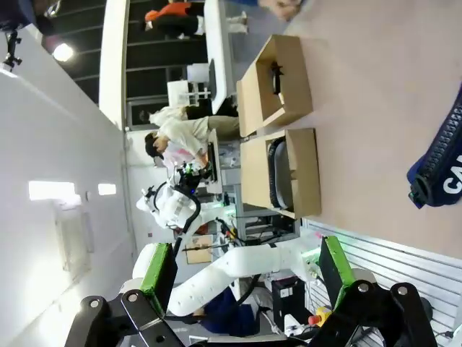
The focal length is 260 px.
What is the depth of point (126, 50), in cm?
587.7
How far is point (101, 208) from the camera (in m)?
3.791
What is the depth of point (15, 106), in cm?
175.8
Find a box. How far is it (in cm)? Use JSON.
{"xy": [300, 140], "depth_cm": 68.6}
